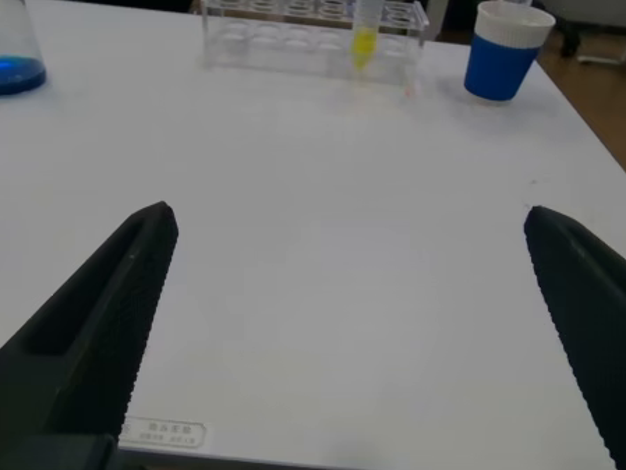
Give me the range from the camera to the spot at (484, 423).
A) 232 millimeters B) 161 millimeters
-> A
Which sits closer to the camera, the spot at (14, 290) or the spot at (43, 138), in this frame?
A) the spot at (14, 290) B) the spot at (43, 138)
-> A
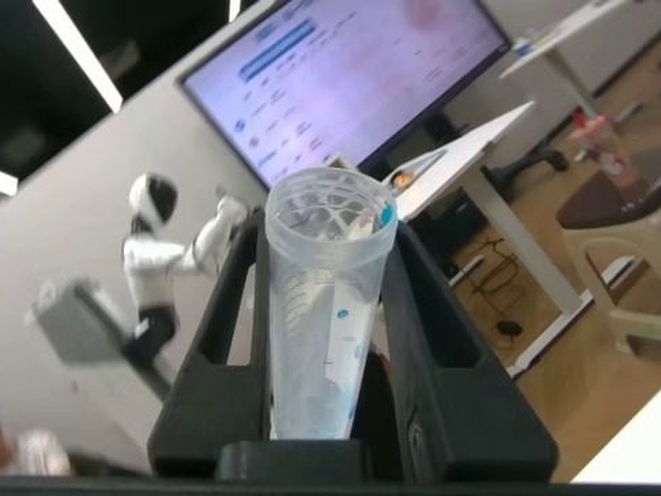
Give me the range from the camera to the spot at (474, 32).
A) 5858 millimeters B) 2999 millimeters
-> B
Which sits closer to the camera, the spot at (281, 42) or the spot at (40, 437), in this frame?
A) the spot at (40, 437) B) the spot at (281, 42)
-> A
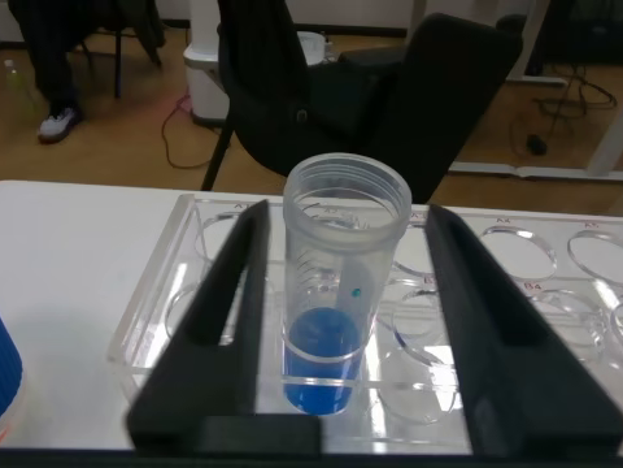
Give me the range from the camera to the spot at (306, 226).
A) 61 millimeters B) 91 millimeters
-> B
Which sits closer to the camera, the spot at (421, 247) or the spot at (280, 35), in this frame?
A) the spot at (280, 35) B) the spot at (421, 247)
-> B
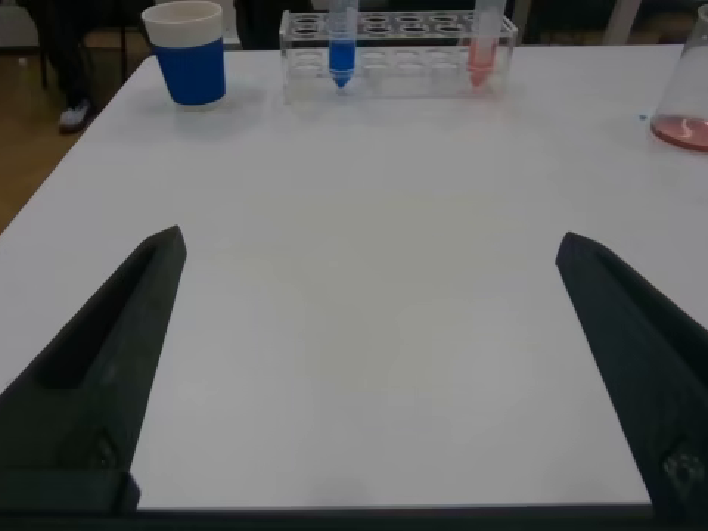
Give me the range from the camera to the spot at (230, 24).
A) 598 millimeters B) 1945 millimeters C) 1078 millimeters D) 331 millimeters
-> B
Which sits closer to the camera, the spot at (360, 497) or the spot at (188, 360), in this frame?
A) the spot at (188, 360) B) the spot at (360, 497)
-> B
